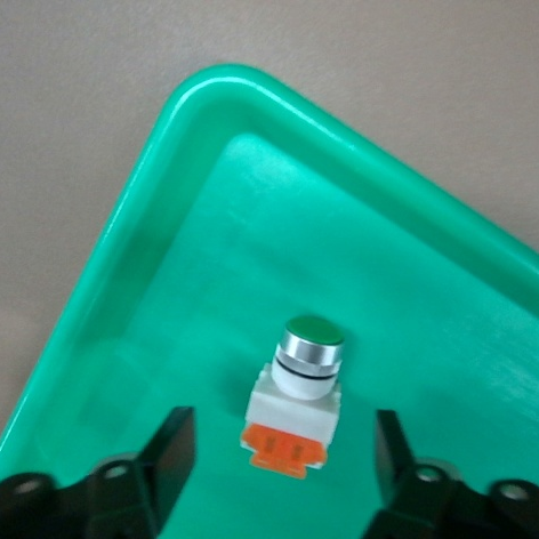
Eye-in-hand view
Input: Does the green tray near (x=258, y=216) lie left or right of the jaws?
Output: Left for the green tray.
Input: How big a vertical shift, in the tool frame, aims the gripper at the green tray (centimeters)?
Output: Moving 8.7 centimeters up aligns it.
